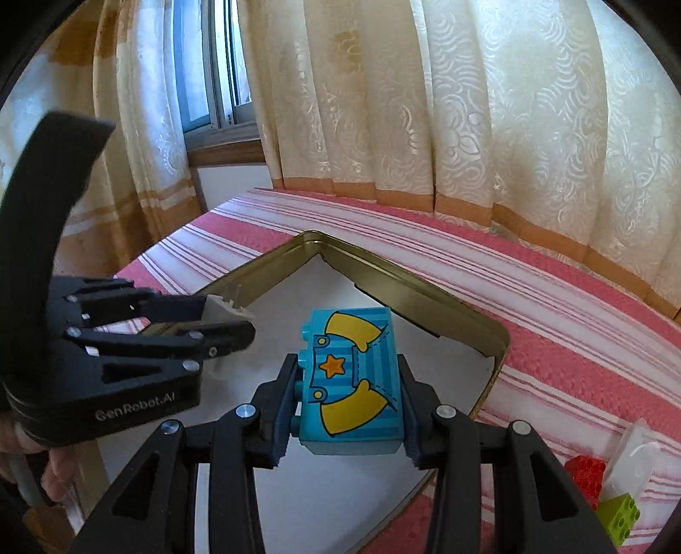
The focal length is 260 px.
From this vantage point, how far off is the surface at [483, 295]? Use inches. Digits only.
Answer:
9.5
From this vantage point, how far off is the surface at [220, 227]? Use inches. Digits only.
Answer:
15.6
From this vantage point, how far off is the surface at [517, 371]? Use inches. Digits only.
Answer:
6.8
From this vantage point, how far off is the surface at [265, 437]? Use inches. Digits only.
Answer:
2.7
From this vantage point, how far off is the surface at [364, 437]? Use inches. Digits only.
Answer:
3.2
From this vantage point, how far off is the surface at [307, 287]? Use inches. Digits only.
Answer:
9.5
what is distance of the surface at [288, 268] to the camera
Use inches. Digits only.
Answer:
9.6
